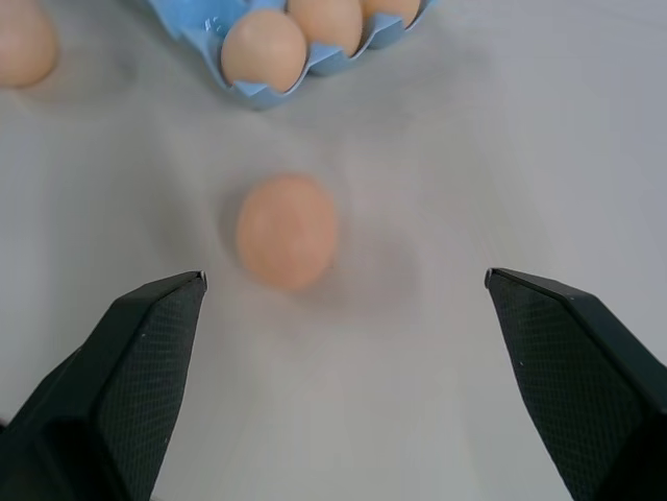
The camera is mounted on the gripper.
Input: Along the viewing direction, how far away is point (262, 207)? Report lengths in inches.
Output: 6.7
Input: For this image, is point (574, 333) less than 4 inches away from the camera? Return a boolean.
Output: True
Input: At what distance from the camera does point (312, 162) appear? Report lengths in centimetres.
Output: 21.5
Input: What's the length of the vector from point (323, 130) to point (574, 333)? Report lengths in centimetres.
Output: 18.3
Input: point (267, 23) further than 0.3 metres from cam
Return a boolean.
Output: False
